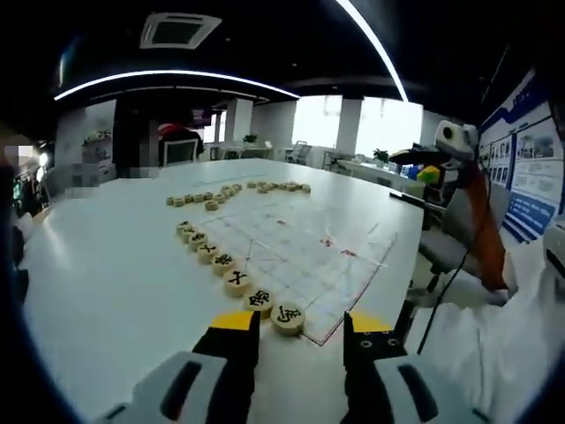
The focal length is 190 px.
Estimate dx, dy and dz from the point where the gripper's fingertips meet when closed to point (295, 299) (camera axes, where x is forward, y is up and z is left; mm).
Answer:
(37, -17, -3)

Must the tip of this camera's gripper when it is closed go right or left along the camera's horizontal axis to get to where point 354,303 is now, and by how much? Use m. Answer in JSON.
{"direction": "right", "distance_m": 0.060}

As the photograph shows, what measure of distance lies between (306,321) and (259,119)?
740.4 centimetres

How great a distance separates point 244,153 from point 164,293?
4.700 m

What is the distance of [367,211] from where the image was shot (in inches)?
16.66

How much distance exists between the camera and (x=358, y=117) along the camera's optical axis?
4221mm

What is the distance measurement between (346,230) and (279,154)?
4.695 m

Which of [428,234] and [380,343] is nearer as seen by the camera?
[380,343]

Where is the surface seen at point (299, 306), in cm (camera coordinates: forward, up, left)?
(14.0, -6.4, -0.4)

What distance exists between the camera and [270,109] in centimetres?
579.6

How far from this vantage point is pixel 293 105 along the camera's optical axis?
5.252m

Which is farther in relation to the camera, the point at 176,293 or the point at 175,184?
the point at 175,184

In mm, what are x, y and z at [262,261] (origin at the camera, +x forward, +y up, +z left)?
(208, -40, 37)

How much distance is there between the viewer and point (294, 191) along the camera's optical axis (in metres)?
0.509

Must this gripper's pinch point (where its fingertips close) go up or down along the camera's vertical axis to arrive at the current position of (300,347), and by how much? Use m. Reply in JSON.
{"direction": "down", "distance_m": 0.039}

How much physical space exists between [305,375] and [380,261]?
0.600 ft

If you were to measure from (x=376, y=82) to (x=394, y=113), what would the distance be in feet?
3.576

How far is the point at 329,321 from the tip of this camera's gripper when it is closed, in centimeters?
4.7

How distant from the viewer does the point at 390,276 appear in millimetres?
203

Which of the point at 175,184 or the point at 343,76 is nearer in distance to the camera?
the point at 175,184

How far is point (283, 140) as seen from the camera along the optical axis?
5.805 metres

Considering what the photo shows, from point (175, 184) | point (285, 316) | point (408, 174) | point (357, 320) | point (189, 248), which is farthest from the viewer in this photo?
point (408, 174)

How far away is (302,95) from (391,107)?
2.830 meters

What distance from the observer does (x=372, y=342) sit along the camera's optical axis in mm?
68

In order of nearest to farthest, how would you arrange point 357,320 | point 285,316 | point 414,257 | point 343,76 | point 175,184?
point 357,320 < point 285,316 < point 414,257 < point 175,184 < point 343,76

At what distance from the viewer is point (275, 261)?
214 mm

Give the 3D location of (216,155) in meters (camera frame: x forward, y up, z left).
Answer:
(4.704, 2.019, 2.234)
